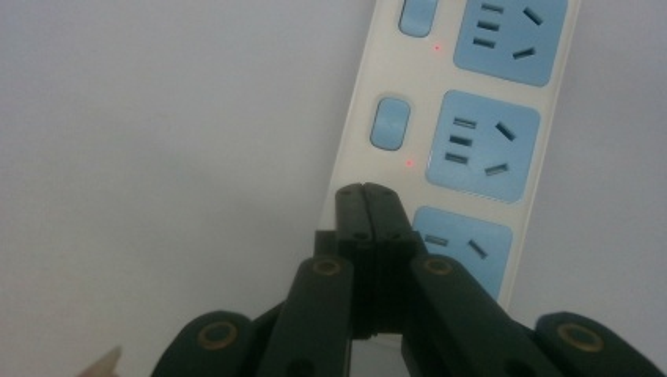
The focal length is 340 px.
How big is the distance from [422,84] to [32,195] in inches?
6.95

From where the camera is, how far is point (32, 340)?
0.153 metres

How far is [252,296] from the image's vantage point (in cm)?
15.0

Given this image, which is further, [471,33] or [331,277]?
[471,33]

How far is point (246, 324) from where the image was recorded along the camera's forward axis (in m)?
0.059

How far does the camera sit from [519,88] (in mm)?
118

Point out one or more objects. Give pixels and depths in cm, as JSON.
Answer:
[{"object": "power strip", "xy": [474, 118], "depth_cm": 11.9}]

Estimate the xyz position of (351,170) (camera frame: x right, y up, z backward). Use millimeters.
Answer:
(7, 6, -121)

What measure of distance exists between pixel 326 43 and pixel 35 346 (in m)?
0.189

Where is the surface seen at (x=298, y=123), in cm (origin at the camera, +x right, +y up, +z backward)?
(-1.5, 2.9, -15.1)

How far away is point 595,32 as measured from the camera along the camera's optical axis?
148mm

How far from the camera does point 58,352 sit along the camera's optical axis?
15.2cm

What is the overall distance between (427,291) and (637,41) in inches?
6.45

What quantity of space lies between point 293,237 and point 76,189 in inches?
4.00

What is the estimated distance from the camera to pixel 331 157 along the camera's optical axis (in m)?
0.150

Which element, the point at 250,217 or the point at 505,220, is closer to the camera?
the point at 505,220

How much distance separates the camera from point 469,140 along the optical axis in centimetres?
11.9

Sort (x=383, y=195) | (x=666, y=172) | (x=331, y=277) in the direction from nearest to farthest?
(x=331, y=277) < (x=383, y=195) < (x=666, y=172)
